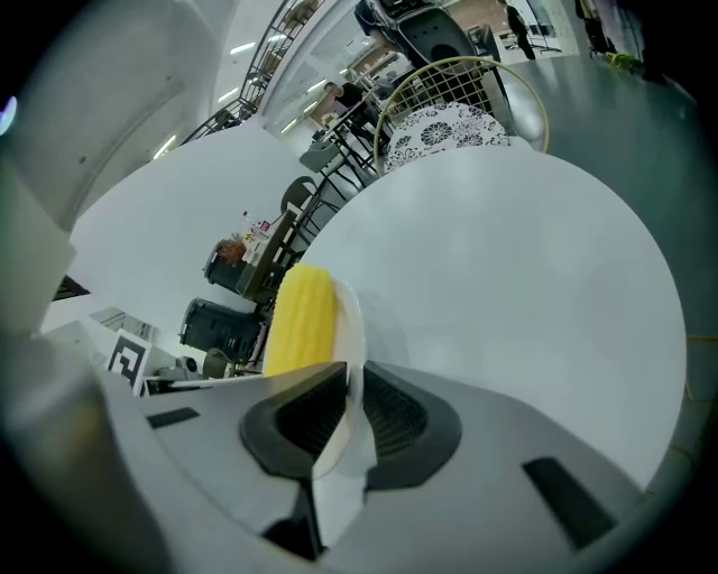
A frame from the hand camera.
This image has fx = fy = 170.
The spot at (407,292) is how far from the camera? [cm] Close to 15.9 centimetres.
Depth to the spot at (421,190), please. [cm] Maybe 19.4 centimetres.
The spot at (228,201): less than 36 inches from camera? No
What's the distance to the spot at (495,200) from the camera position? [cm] 12.2 centimetres from the camera.
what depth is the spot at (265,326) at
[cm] Roughly 213.2 centimetres from the viewpoint.
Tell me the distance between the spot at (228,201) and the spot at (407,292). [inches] Straight line: 124.2 inches.
